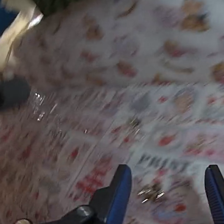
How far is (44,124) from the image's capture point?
359 mm

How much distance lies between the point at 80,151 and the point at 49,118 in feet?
0.428

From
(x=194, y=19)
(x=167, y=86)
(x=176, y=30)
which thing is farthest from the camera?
(x=167, y=86)

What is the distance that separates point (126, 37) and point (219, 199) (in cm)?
20.5

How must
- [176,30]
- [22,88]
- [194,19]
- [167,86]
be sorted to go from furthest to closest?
[167,86], [176,30], [194,19], [22,88]

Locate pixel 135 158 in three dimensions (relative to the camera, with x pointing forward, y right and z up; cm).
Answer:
(20.3, 2.2, -4.4)

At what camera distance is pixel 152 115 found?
23.2 cm

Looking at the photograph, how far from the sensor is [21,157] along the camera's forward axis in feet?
1.079

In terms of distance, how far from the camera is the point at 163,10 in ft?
0.600

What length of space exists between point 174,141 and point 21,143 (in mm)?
289

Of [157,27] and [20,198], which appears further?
[20,198]

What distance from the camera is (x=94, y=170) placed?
8.68 inches

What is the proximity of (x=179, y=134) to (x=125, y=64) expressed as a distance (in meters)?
0.126

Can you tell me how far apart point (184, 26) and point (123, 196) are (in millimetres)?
161

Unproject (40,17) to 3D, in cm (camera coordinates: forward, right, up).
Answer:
(32.2, -12.7, 15.3)

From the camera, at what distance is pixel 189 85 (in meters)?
0.231

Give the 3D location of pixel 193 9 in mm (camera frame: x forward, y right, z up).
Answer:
(165, 67, 92)

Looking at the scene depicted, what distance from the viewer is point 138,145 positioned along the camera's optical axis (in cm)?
21.3

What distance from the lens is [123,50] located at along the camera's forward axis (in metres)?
0.259

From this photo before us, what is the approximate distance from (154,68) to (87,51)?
10.1 centimetres

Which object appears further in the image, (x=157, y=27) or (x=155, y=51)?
(x=155, y=51)

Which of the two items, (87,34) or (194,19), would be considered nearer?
(194,19)

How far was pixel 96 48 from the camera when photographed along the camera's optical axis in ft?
0.919
